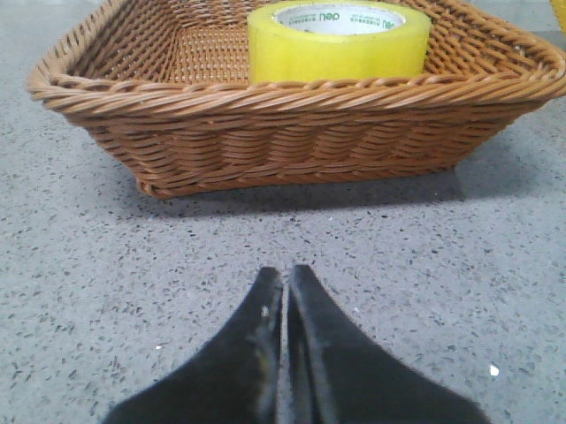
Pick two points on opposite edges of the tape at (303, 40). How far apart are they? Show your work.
Physical size ≈ 10.3 cm
Edge pixels: (249, 41), (427, 38)
Size in pixels = √((427 − 249)² + (41 − 38)²) = 178 px
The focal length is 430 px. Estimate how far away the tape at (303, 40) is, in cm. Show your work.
Depth = focal length × physical size ÷ size in pixels = 430 × 10.3 ÷ 178 = 24.9 cm
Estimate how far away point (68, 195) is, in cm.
22.9
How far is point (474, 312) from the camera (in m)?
0.168
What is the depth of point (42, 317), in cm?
16.6
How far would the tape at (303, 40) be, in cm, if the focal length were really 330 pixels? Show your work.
Depth = focal length × physical size ÷ size in pixels = 330 × 10.3 ÷ 178 = 19.1 cm
